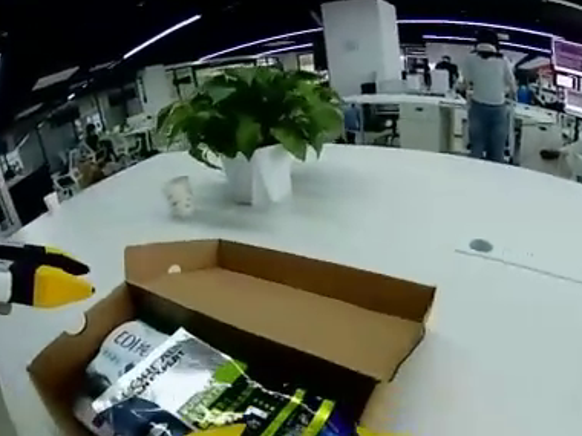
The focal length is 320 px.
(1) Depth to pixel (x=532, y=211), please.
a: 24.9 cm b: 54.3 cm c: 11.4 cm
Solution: b: 54.3 cm
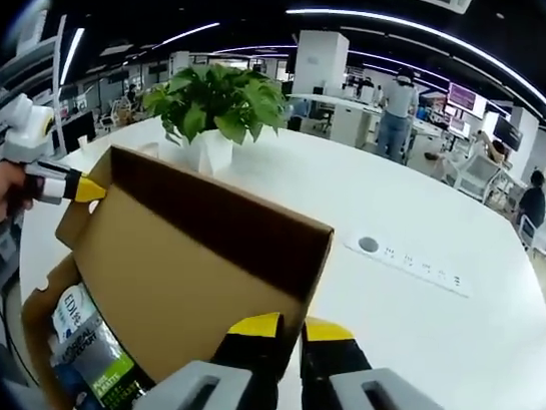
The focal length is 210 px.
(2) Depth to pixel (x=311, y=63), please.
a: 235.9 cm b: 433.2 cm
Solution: b: 433.2 cm
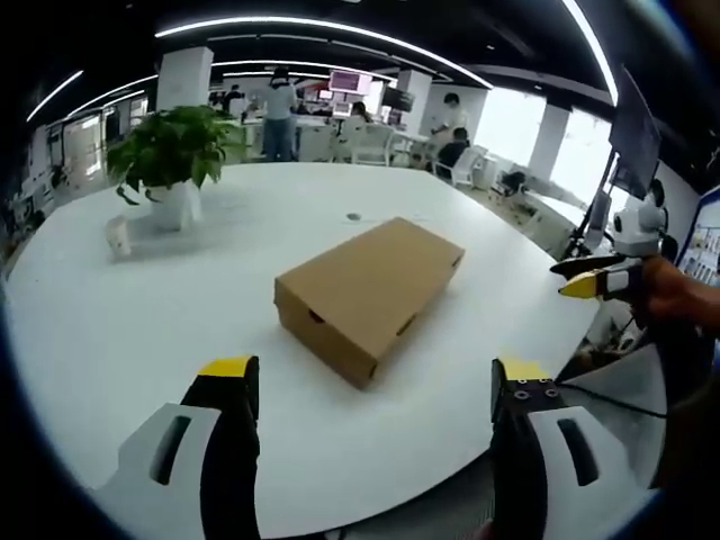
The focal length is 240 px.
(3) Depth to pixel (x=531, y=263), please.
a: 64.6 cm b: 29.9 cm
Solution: a: 64.6 cm
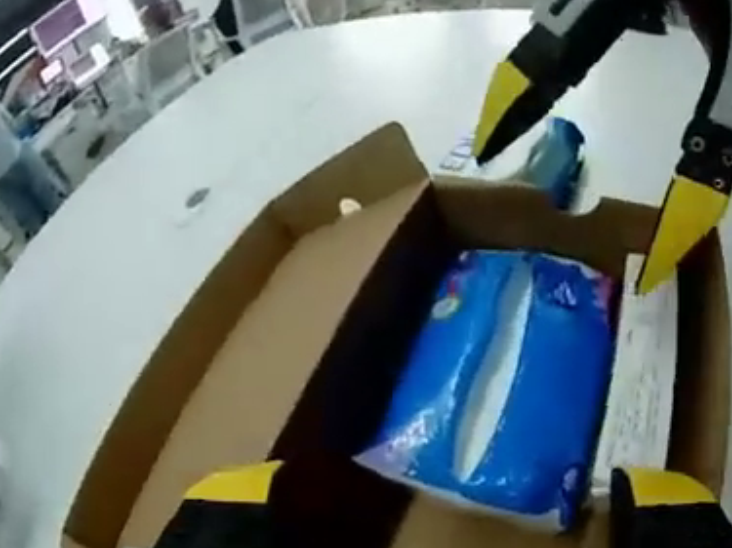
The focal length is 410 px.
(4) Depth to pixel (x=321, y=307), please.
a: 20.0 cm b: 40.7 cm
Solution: a: 20.0 cm
